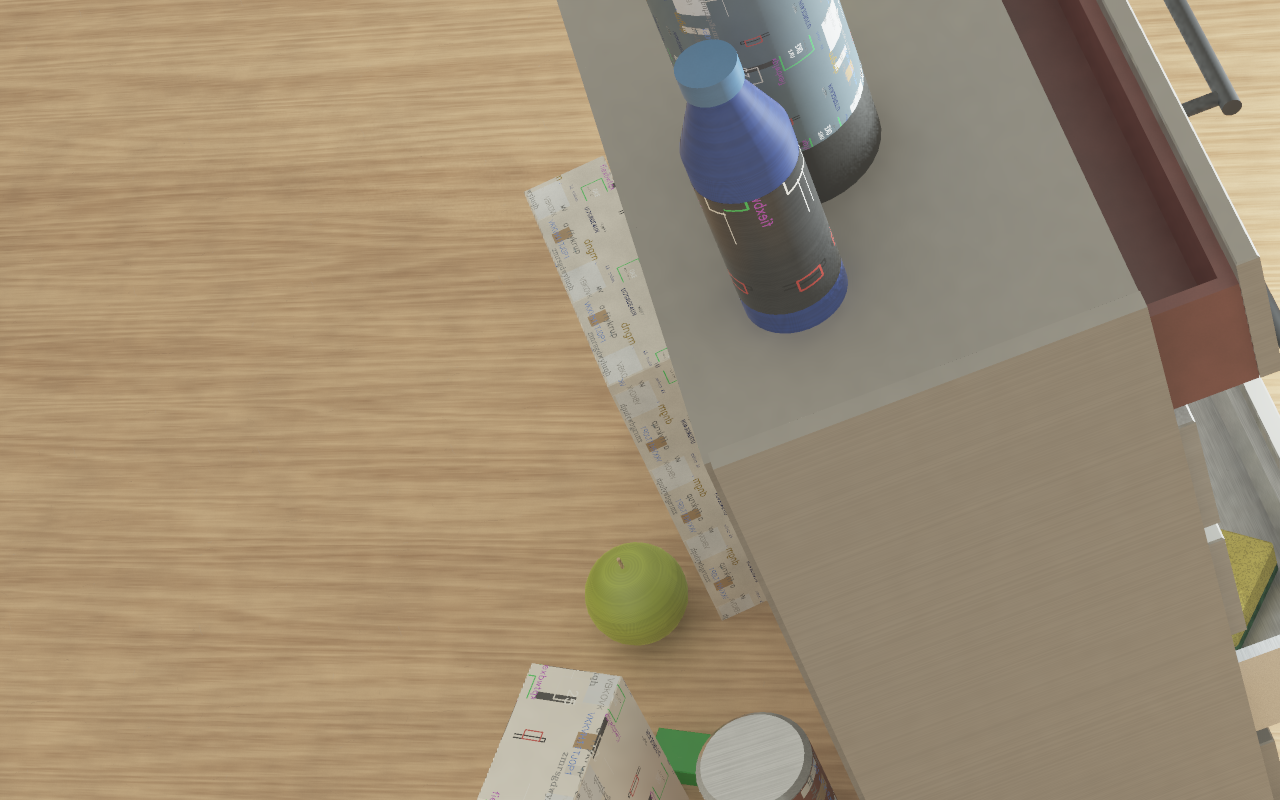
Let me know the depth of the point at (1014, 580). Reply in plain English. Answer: Depth: 5.1 feet.
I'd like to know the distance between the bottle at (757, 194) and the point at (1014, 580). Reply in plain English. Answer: It's about 0.9 feet.
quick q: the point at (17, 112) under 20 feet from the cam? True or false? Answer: true
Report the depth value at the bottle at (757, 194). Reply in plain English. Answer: That's 4.6 feet.
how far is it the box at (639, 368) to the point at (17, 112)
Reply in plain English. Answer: Roughly 3.1 feet.
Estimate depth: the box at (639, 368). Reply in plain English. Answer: It's 6.0 feet away.
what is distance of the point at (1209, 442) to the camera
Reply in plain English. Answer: Its depth is about 6.1 feet.
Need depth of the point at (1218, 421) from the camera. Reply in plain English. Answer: Looks like 6.2 feet.
